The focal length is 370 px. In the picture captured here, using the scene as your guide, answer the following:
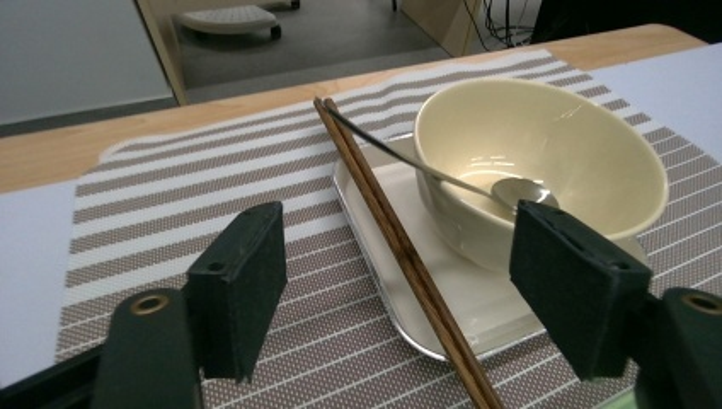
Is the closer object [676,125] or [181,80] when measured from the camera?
[676,125]

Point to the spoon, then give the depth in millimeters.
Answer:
[523, 191], 225 millimeters

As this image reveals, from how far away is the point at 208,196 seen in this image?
239 mm

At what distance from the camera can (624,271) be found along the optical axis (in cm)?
6.4

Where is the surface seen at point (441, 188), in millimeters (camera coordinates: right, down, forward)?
(36, -7, 160)

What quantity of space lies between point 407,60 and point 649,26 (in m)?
1.099

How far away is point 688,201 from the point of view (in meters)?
0.253

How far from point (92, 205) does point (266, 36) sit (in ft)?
5.111

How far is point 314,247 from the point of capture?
8.51 inches

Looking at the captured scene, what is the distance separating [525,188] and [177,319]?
0.213 metres

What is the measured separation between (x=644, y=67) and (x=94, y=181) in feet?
1.655

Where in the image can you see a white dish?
[443,290]

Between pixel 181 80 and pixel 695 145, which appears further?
pixel 181 80

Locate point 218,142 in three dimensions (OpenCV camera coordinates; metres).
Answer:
(-0.106, -0.046, 0.277)

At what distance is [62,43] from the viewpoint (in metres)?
0.979

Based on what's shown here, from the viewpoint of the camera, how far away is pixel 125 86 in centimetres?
112.5

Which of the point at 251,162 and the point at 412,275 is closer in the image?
the point at 412,275

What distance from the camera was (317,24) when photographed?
169.0 cm

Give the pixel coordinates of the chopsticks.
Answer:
(401, 247)

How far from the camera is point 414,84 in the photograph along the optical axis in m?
0.337
